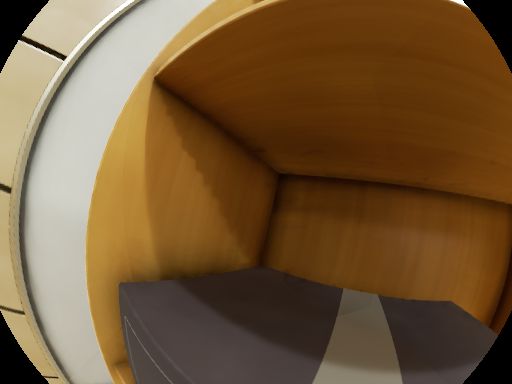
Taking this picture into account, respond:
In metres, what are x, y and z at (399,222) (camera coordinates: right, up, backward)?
(0.227, -0.048, -0.198)

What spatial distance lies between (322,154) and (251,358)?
0.21 meters

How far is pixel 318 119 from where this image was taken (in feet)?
0.44

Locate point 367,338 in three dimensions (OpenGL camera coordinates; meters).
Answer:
(0.075, -0.099, -0.066)

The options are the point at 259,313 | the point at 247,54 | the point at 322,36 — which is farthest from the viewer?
the point at 259,313

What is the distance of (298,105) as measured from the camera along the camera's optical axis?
0.12 m

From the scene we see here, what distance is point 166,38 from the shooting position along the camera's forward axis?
0.17m

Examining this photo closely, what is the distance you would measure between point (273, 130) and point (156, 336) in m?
0.19

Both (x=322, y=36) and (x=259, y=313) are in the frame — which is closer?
(x=322, y=36)

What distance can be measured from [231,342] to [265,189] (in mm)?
248

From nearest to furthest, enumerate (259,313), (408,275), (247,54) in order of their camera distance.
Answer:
(247,54) < (259,313) < (408,275)

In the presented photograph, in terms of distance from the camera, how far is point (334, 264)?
239 mm

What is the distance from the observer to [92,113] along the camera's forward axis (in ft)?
0.40

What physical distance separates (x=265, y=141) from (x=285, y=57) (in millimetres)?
128

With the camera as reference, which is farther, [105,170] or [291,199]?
[291,199]

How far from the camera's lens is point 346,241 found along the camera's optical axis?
0.24m

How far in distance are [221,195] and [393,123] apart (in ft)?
0.65

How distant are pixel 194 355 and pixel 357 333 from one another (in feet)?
0.35

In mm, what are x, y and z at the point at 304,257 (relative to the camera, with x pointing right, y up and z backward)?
(83, -112, -268)

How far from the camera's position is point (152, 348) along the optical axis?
0.149 ft

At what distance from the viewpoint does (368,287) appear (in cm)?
19.8

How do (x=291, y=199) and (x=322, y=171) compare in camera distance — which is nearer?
(x=322, y=171)

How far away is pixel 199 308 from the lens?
0.294ft
